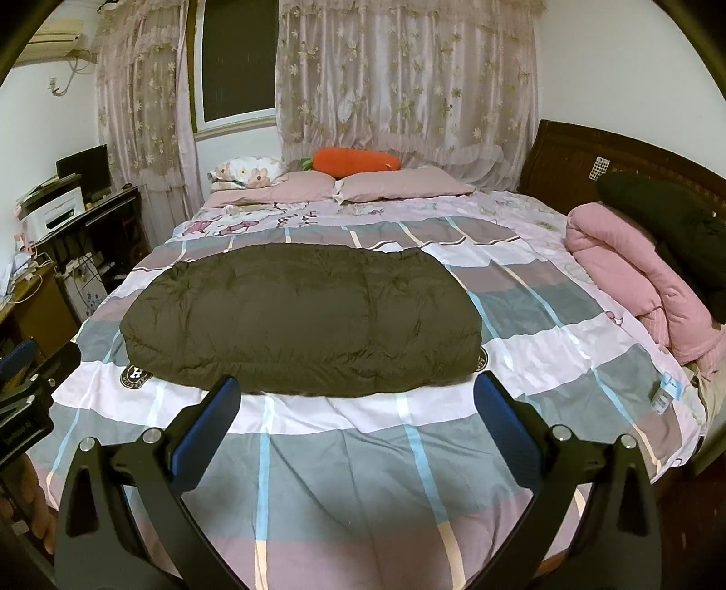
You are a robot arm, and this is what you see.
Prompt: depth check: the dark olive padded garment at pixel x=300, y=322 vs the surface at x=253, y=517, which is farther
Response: dark olive padded garment at pixel x=300, y=322

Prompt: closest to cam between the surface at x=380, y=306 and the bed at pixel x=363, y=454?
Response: bed at pixel x=363, y=454

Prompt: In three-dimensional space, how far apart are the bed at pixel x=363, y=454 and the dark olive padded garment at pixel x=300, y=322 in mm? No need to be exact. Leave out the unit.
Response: 196

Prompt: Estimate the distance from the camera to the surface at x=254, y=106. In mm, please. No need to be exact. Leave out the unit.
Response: 1360

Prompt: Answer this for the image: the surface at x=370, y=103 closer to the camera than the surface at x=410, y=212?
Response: No.

